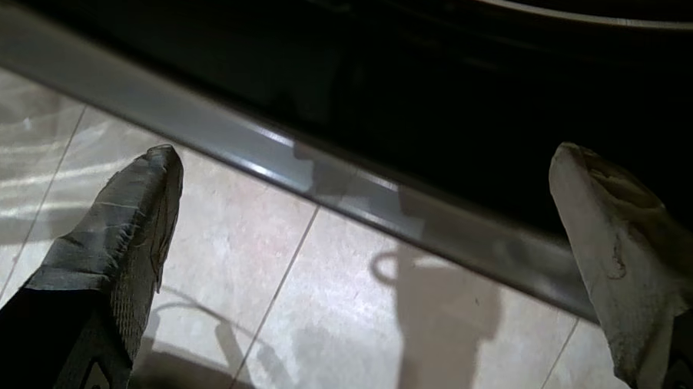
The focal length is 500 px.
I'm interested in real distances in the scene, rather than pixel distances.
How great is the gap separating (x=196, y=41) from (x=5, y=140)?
0.552m

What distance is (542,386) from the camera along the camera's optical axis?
0.639m

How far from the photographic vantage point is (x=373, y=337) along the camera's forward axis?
0.649 metres

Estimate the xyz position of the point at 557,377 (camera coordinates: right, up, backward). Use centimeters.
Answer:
(25.9, -22.7, -63.6)

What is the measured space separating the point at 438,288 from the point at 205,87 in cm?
46.6

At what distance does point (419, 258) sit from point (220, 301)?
263 mm

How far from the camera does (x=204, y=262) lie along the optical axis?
654 mm

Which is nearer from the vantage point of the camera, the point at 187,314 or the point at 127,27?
the point at 127,27

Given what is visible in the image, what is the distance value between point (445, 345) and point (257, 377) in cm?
24.4

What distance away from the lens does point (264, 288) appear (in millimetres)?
654

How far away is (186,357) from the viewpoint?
0.650 m

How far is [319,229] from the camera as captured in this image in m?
0.651

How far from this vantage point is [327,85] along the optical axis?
255 millimetres

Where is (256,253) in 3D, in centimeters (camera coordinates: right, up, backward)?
(-11.9, -7.7, -65.6)

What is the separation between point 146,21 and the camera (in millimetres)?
248

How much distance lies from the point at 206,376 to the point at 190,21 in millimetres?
525

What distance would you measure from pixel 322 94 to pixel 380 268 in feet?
1.387

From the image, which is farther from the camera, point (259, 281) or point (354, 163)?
point (259, 281)

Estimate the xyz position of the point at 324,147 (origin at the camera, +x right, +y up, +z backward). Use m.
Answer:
(-0.012, 0.024, -0.257)

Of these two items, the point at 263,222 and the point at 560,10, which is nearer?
the point at 560,10

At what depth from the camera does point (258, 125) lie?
0.867 ft
